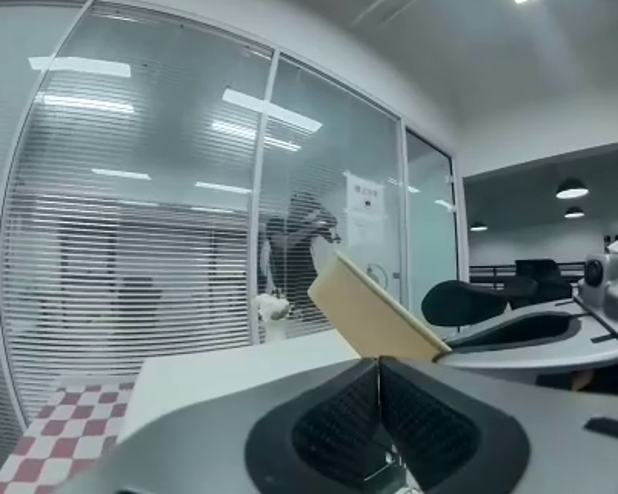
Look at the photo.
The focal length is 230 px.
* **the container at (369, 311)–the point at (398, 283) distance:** 1.5 m
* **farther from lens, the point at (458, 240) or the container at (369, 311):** The point at (458, 240)
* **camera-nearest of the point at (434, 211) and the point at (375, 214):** The point at (375, 214)
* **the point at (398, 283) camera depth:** 1.5 m
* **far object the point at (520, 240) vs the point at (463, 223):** The point at (520, 240)
